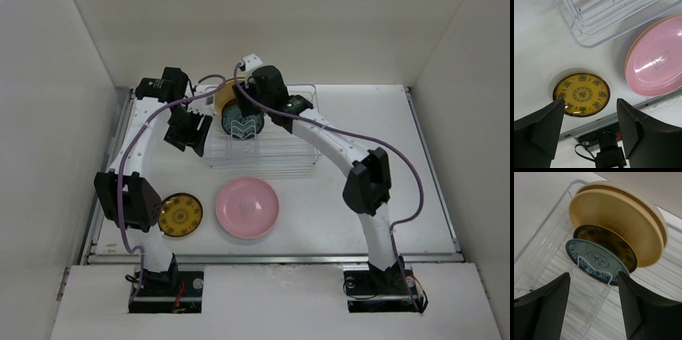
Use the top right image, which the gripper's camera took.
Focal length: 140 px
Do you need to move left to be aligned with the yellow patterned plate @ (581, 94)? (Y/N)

Y.

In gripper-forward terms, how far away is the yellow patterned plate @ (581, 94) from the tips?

13.5 centimetres.

